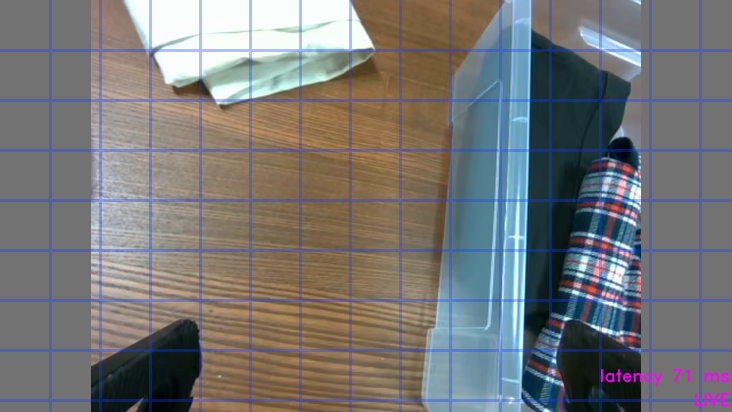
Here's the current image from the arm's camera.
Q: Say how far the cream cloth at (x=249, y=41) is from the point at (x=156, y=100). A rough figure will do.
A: 0.09 m
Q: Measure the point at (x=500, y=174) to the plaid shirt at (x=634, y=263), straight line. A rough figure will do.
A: 0.19 m
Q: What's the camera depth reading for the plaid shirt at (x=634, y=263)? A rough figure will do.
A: 0.33 m
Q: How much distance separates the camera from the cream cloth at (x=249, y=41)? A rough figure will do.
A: 0.30 m
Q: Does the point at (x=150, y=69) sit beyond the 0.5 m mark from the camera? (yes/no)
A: No
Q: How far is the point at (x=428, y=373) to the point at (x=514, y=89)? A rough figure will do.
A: 0.24 m
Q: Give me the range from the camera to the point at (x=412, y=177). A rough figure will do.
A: 0.36 m
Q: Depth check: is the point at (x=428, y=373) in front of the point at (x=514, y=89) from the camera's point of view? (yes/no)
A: No
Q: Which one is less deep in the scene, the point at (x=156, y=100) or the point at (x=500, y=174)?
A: The point at (x=500, y=174)
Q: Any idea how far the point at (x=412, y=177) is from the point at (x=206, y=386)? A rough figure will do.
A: 0.24 m
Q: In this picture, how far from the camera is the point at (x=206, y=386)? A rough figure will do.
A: 0.27 m
